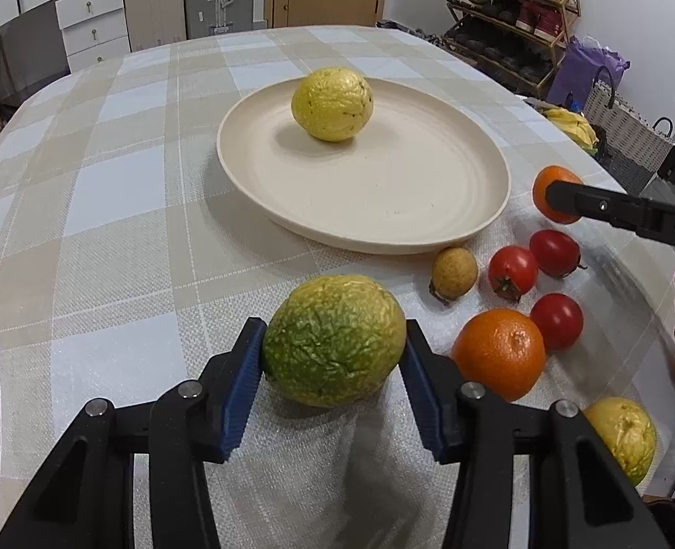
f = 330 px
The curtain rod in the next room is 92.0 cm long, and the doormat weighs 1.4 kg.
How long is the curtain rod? 92.0 cm
Looking at this photo, what's the depth of the plate at (x=393, y=184)? No need to be exact. 20 centimeters
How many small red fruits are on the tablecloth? There are three small red fruits.
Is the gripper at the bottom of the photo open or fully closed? Partly open, around a fruit
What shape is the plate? The plate is round.
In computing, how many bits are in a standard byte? Eight bits
